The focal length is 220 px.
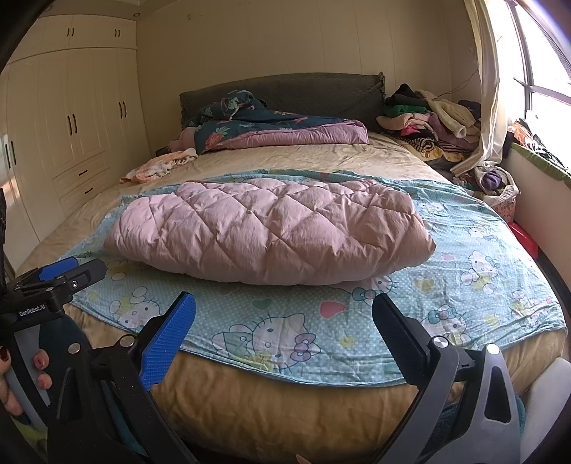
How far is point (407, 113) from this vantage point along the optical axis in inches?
52.79

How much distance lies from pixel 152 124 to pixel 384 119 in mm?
2706

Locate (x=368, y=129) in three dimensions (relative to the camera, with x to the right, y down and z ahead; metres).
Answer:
(0.812, -1.011, 1.830)

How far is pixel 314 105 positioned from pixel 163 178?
1.538m

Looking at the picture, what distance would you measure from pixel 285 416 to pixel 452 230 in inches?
19.80

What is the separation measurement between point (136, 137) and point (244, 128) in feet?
6.046

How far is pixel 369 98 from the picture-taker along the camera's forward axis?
1704 millimetres

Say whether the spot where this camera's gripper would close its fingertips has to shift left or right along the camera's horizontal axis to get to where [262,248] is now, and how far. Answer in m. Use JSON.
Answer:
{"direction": "left", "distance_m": 0.030}

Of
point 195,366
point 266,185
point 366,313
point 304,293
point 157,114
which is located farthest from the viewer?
point 157,114

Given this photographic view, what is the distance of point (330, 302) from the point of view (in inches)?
11.78

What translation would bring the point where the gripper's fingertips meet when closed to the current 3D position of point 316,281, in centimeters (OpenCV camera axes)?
(4.2, 2.9, 16.7)

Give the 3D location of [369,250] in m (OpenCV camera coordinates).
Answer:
(0.108, 0.020, 0.265)

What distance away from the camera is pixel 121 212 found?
65.8 centimetres

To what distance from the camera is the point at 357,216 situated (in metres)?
0.326

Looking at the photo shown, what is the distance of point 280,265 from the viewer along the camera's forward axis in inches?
11.34

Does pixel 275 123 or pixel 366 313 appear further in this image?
pixel 275 123

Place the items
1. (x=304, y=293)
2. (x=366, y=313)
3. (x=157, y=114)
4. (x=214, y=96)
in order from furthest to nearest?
(x=157, y=114) > (x=214, y=96) > (x=304, y=293) > (x=366, y=313)

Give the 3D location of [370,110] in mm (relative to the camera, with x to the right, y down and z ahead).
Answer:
(825, -1196, 1751)

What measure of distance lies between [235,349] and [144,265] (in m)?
0.287

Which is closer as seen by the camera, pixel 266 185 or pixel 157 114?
pixel 266 185

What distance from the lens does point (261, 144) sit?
133.6 cm

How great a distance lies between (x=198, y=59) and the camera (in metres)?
1.769

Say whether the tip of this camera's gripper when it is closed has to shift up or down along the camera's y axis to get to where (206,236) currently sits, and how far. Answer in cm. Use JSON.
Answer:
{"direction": "up", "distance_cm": 3.3}

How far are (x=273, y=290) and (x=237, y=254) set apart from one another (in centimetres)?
8.3

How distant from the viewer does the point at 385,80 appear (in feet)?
5.657

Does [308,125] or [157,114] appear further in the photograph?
[157,114]

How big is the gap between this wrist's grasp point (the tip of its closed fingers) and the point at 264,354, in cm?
16.0
